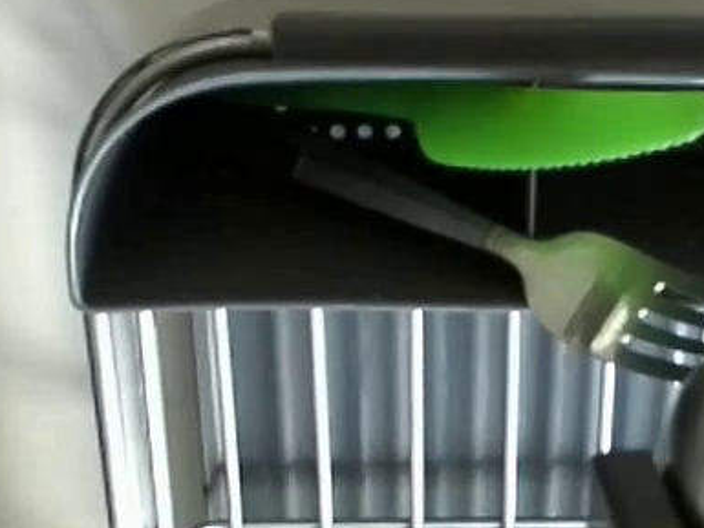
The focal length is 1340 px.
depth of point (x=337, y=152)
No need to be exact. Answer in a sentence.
Point (x=337, y=152) has a depth from the camera of 0.35 m.
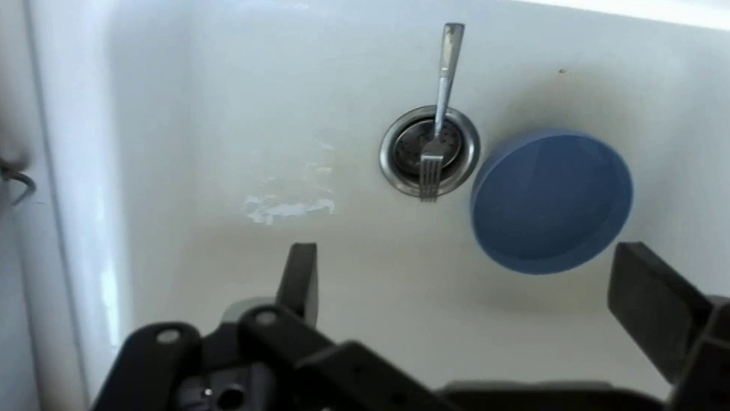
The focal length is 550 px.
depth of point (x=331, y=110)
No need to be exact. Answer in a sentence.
Point (x=331, y=110) has a depth from the camera of 0.59 m.
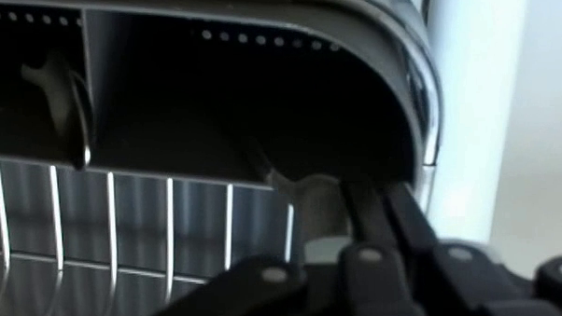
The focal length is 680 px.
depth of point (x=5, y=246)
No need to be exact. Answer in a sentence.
Point (x=5, y=246) has a depth from the camera of 0.37 m.
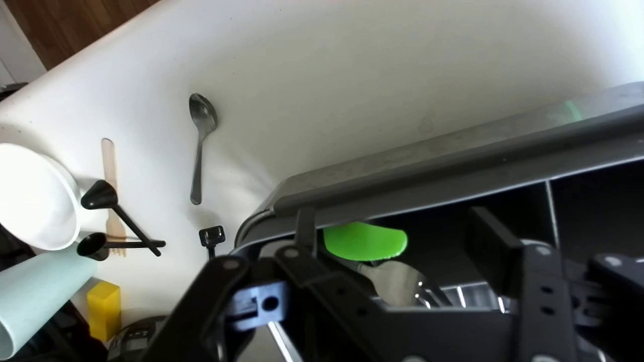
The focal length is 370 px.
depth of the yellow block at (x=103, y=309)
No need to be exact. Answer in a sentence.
The yellow block at (x=103, y=309) has a depth from the camera of 0.49 m.
